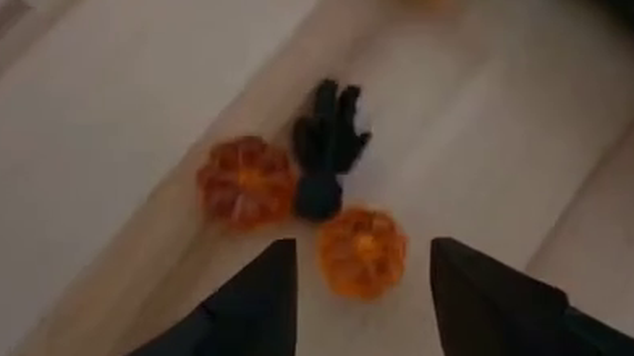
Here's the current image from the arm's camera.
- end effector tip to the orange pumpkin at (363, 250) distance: 2.2cm.
